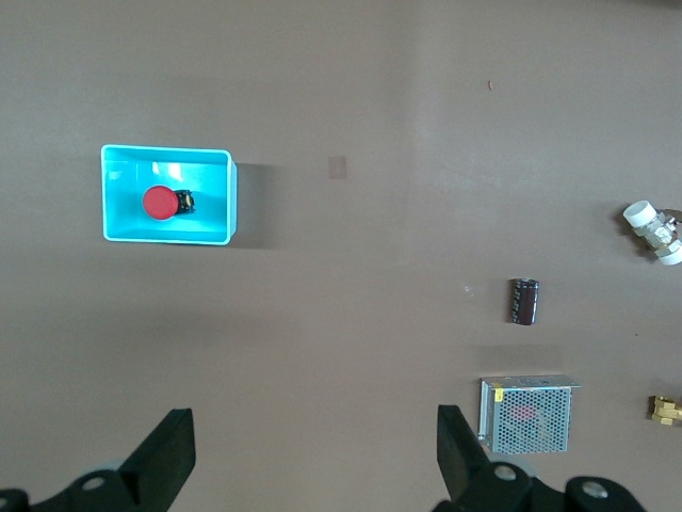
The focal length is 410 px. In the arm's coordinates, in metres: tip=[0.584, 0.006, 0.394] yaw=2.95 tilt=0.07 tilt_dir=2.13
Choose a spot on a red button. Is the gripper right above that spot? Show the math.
Red button: pixel (158, 202)
Where the gripper would land: (322, 266)
Gap right in the picture ≈ -0.180 m
Gap up in the picture ≈ 0.090 m
Picture right, in the arm's axes = (cos(yaw), sin(yaw)) = (cos(2.95), sin(2.95)) = (-0.982, 0.190)
Picture up, in the arm's axes = (-sin(yaw), cos(yaw)) = (-0.190, -0.982)
Move = gap right * picture right + gap up * picture up = -0.180 * (-0.982, 0.190) + 0.090 * (-0.190, -0.982) = (0.160, -0.123) m
New position = tip + move = (0.584, 0.006) + (0.160, -0.123) = (0.744, -0.117) m
Distance to move = sqrt(0.160^2 + (-0.123)^2) = 0.202 m
Lined up (within 0.02 m)? 0.202 >= 0.02, so no
